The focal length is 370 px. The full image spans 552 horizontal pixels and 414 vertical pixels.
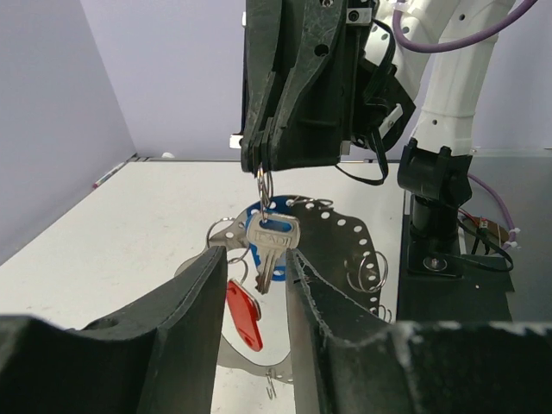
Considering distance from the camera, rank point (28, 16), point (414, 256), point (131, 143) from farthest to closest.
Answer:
point (131, 143) → point (28, 16) → point (414, 256)

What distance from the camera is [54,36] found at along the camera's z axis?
806 millimetres

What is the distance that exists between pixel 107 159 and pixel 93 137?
0.233ft

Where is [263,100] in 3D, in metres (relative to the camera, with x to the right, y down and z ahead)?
(-0.006, -0.052, 0.185)

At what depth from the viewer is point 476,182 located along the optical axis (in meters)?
0.669

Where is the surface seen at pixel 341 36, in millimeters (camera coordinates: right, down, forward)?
(36, -94, 207)

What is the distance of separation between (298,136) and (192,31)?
76.0cm

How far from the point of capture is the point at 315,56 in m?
0.197

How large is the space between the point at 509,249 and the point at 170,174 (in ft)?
2.300

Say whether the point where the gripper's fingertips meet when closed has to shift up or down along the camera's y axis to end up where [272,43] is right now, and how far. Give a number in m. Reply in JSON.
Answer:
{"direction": "up", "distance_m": 0.109}

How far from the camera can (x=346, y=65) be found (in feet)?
0.740

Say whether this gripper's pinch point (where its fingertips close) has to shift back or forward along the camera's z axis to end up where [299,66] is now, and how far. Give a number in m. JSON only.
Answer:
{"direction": "forward", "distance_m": 0.044}

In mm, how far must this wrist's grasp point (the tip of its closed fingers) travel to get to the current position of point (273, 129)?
59

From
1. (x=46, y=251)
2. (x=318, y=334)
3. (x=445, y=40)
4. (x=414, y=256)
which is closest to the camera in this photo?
(x=318, y=334)

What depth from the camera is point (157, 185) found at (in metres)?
0.857

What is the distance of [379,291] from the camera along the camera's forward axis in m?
0.500

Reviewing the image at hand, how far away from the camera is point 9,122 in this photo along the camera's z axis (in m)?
0.726

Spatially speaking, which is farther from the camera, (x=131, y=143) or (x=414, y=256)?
(x=131, y=143)

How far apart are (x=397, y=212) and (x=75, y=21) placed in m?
0.833

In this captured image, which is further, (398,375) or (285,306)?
(285,306)

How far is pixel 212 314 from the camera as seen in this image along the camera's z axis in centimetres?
11.0

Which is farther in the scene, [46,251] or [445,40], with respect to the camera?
[46,251]

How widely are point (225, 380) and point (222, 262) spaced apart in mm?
349

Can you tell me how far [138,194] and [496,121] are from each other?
0.766m

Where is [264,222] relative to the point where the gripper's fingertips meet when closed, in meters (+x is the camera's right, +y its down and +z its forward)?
(0.003, -0.012, 0.013)

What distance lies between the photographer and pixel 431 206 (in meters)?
0.528

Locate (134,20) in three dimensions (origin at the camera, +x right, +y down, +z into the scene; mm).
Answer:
(-327, -430, 852)
